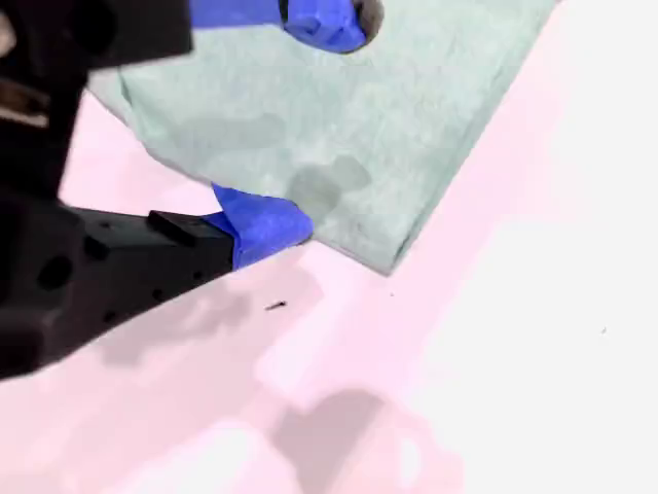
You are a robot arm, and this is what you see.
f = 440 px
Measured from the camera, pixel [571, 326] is five inches away.
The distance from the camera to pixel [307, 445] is five inches.
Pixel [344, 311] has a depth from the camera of six inches.
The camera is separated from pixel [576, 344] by five inches.
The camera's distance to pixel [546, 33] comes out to six inches.
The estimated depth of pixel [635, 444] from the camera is five inches.
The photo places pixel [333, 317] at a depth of six inches.
